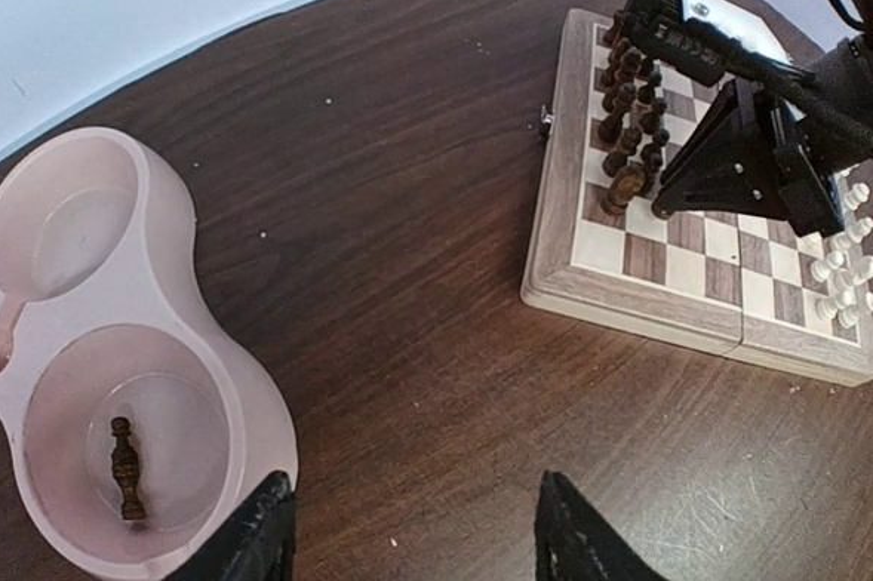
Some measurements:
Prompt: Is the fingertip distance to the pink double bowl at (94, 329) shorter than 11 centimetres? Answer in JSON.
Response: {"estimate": false}

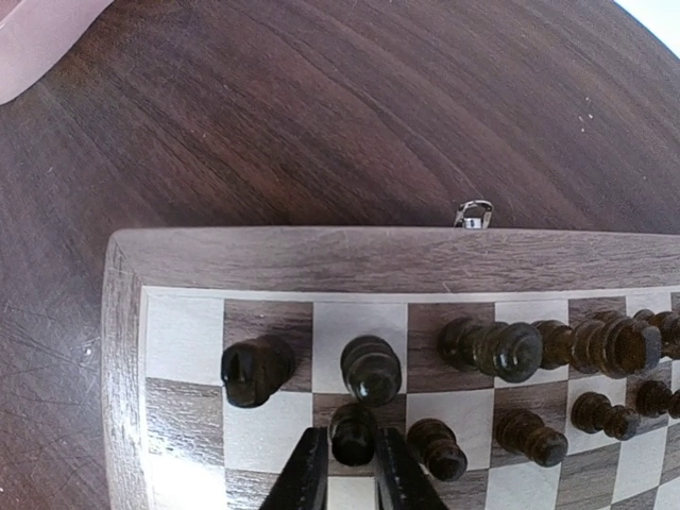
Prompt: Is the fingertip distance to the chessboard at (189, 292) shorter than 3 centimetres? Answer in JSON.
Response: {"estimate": false}

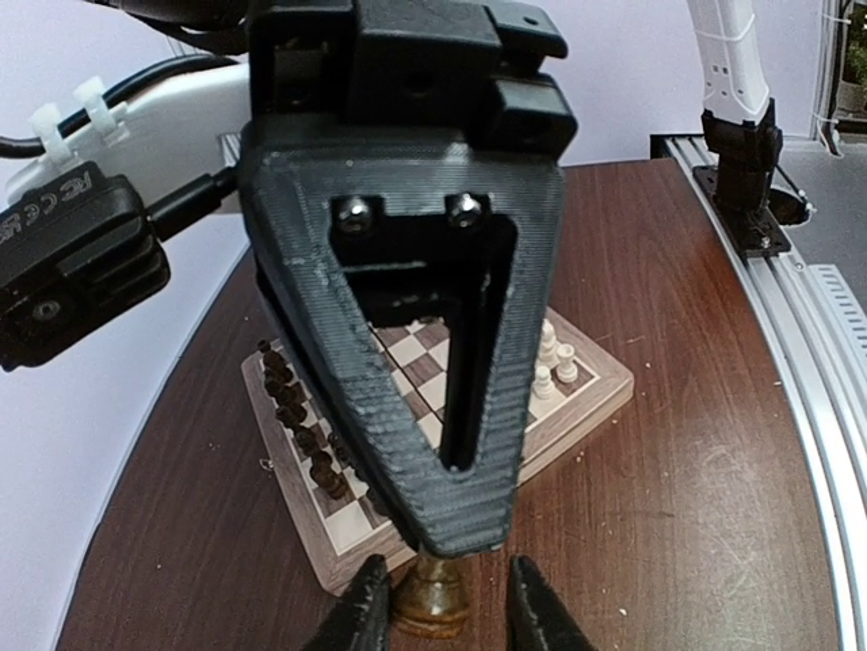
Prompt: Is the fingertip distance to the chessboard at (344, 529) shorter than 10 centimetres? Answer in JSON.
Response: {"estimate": false}

